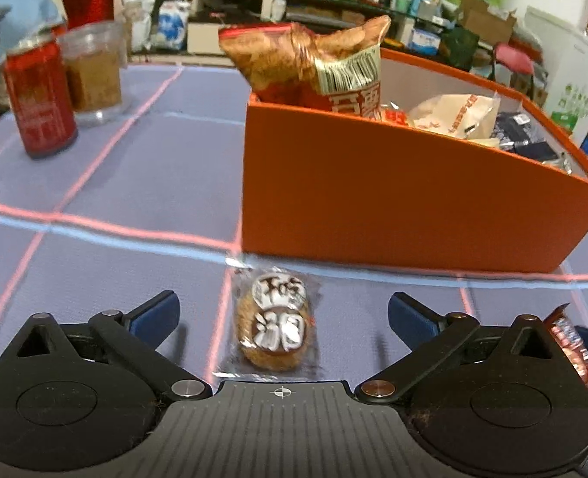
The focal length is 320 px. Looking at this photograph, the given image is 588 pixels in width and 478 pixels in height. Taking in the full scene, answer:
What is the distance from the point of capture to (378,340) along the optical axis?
179mm

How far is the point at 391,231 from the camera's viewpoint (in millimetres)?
191

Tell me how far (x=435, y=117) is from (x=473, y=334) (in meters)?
0.21

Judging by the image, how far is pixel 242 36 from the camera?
0.421 ft

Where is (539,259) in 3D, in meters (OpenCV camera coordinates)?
(0.209, 0.021, 0.216)

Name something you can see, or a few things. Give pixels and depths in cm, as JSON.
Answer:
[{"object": "purple checked tablecloth", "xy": [128, 189], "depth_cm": 23.3}, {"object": "round wrapped cake", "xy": [273, 328], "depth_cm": 14.1}, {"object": "orange box", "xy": [387, 203], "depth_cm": 17.4}, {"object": "big chip bag", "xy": [315, 63], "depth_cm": 12.8}]

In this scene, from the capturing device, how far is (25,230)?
7.31 inches

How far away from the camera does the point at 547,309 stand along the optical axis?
8.18 inches

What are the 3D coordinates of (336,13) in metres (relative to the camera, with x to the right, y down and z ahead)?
(0.211, -1.076, 1.266)

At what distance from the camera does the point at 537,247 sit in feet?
0.67

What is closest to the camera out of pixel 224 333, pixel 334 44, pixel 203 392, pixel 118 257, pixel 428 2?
pixel 203 392

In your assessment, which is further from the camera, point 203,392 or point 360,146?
point 360,146

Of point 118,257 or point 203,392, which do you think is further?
point 118,257

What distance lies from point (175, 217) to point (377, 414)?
19.9 cm

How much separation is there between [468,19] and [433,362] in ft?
6.01

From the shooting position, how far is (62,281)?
0.17 m

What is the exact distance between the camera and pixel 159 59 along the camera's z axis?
4.300ft

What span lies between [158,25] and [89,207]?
1.52 metres
